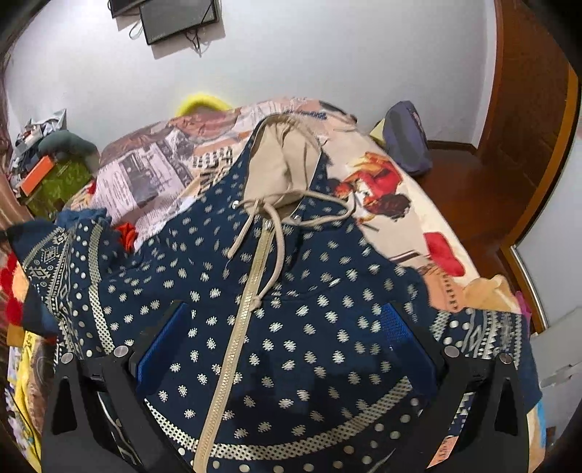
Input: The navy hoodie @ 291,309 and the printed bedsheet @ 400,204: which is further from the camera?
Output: the printed bedsheet
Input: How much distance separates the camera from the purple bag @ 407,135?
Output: 105.2 cm
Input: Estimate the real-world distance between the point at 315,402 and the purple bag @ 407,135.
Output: 136.2 cm
